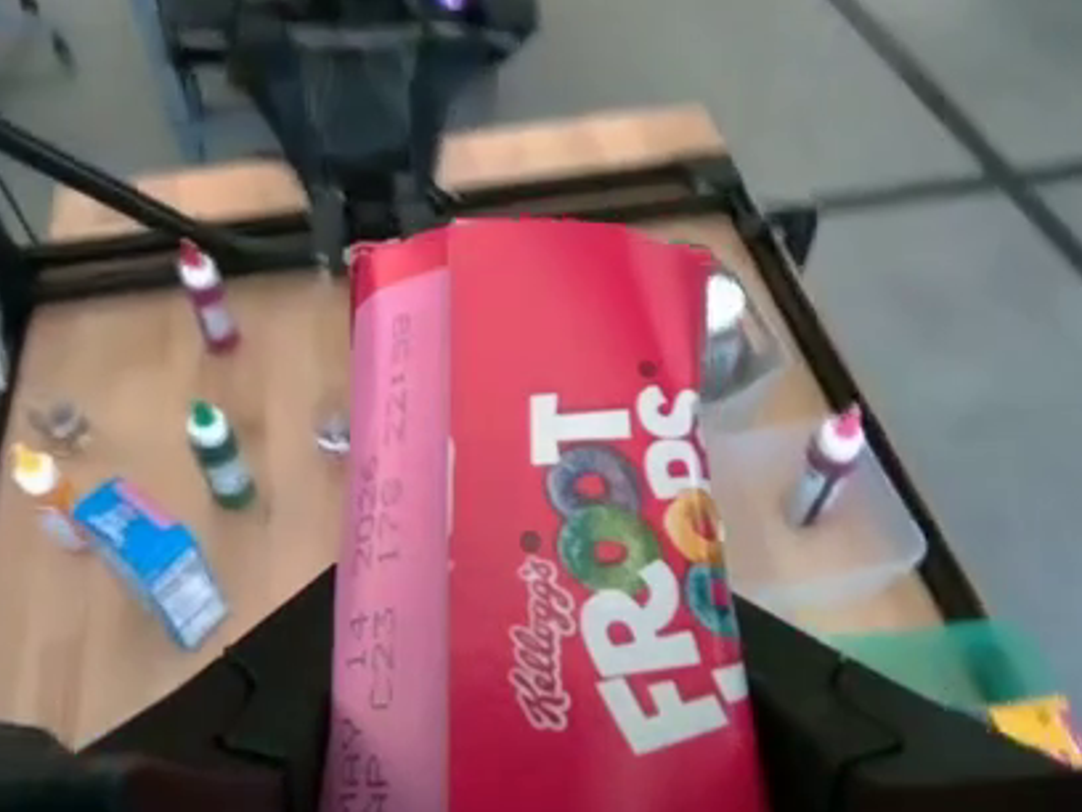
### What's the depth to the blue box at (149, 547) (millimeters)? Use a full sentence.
From where the picture was taken, the blue box at (149, 547) is about 541mm away.

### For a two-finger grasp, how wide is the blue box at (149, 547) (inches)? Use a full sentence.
The blue box at (149, 547) is approximately 1.9in in width.

